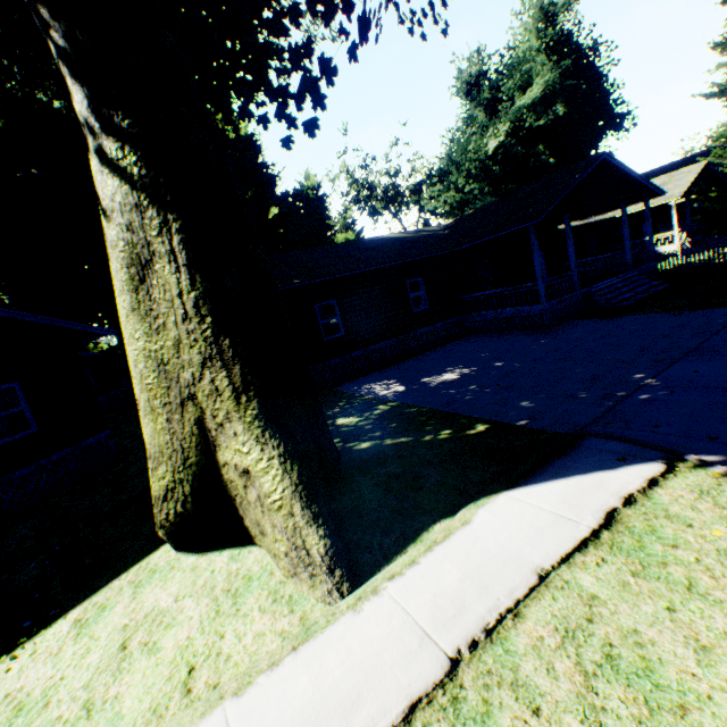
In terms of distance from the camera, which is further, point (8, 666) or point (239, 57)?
point (239, 57)

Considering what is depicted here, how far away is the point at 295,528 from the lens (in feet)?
15.1

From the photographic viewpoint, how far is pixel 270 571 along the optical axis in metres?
5.02

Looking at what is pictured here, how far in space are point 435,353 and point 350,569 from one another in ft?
42.8

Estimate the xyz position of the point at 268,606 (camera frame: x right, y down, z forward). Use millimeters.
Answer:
(-1156, 2955, 4430)

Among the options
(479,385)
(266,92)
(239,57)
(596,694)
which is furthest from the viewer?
(266,92)

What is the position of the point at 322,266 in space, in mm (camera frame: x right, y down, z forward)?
(-1808, -4235, 15852)

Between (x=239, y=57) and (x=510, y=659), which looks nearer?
(x=510, y=659)

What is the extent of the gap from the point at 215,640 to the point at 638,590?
174 inches

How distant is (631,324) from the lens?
12789 mm

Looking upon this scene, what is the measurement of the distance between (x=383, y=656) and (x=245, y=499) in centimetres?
287

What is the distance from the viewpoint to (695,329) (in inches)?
408

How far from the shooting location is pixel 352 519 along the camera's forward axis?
572cm

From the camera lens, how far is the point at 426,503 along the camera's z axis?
5.62 meters

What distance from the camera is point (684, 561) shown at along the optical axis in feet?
11.4

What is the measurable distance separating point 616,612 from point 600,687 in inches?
27.9

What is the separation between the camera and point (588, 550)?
12.7ft

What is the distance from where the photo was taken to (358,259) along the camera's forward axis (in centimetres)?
1661

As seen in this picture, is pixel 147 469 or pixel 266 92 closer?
pixel 147 469

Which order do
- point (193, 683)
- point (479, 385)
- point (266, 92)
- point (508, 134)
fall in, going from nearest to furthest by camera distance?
point (193, 683)
point (479, 385)
point (266, 92)
point (508, 134)

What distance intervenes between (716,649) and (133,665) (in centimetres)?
555

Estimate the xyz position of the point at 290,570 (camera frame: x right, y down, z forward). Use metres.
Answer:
(-0.94, 2.65, 4.64)

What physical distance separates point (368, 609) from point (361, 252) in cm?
1639
